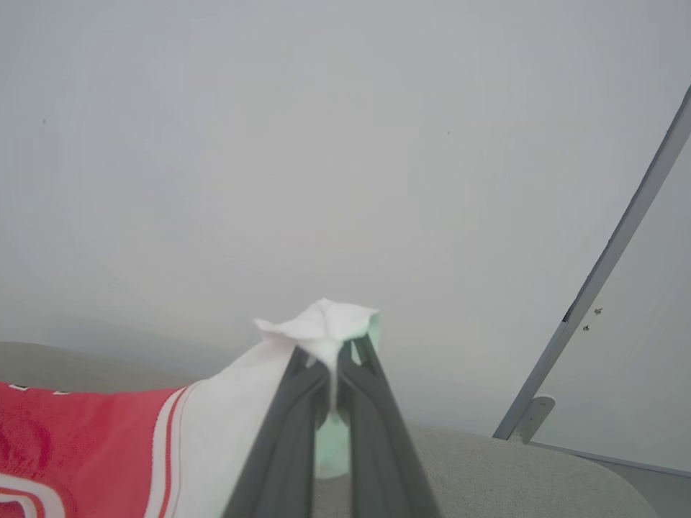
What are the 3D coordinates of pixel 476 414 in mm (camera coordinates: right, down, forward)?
(237, 281, 657)

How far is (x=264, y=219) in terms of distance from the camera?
1.692 feet

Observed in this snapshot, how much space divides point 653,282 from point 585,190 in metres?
0.23

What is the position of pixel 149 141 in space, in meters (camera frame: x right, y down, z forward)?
(-0.269, -0.162, 0.475)

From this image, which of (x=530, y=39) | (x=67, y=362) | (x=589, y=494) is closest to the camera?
(x=530, y=39)

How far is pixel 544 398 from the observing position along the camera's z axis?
69.5 cm

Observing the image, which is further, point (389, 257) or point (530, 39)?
point (389, 257)

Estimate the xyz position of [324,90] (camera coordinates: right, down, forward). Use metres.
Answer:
(-0.024, -0.201, 0.423)

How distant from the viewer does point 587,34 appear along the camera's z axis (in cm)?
37.7

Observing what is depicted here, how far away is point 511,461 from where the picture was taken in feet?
1.54

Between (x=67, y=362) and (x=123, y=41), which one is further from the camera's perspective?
(x=67, y=362)

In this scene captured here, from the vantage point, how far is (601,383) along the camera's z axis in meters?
0.66

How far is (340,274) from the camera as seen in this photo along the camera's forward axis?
548 mm

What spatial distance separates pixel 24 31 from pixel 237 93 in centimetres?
29.4

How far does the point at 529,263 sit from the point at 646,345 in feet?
1.01

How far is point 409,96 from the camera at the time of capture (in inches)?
16.46

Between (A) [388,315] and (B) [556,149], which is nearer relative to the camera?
(B) [556,149]

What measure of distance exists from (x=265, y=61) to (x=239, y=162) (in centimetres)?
12.9

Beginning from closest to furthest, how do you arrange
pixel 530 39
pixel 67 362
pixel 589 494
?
pixel 530 39 → pixel 589 494 → pixel 67 362

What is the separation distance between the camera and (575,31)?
0.38 meters

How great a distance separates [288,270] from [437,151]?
0.27 metres

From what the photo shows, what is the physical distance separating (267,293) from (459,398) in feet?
1.26

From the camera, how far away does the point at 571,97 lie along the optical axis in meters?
0.41
